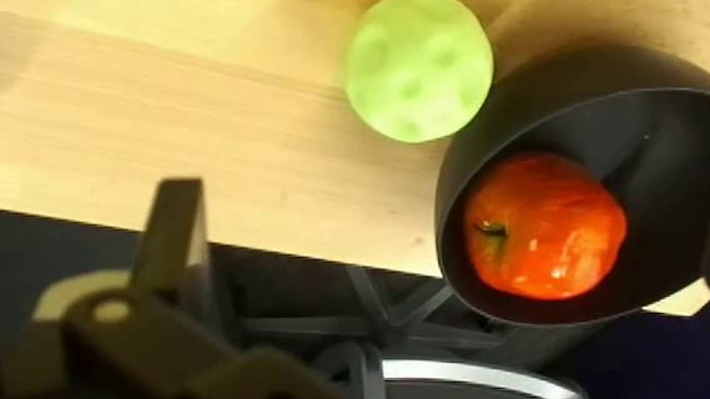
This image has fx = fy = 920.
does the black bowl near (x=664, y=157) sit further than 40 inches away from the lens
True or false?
False

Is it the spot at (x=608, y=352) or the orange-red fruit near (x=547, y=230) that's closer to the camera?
The orange-red fruit near (x=547, y=230)

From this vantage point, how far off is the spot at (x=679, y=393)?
76.7 inches

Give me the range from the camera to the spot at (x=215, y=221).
19.8 inches

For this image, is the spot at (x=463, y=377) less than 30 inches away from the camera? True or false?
False

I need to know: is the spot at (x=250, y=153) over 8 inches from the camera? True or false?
True

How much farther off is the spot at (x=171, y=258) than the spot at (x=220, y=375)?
1.3 inches

